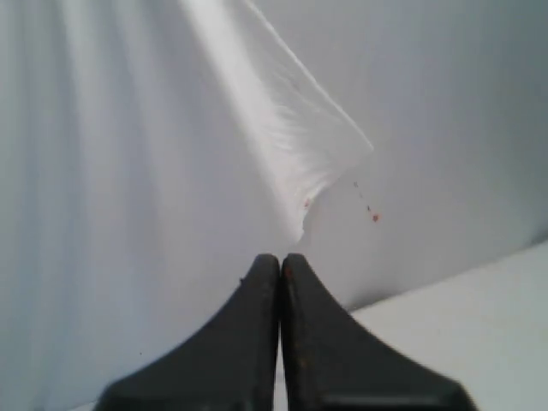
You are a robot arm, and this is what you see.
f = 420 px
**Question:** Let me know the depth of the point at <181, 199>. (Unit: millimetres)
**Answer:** 667

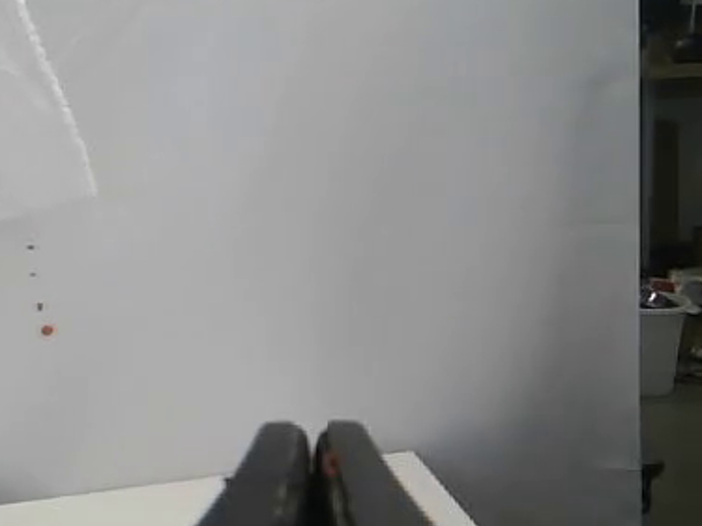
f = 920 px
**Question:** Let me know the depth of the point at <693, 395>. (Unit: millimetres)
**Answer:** 2964

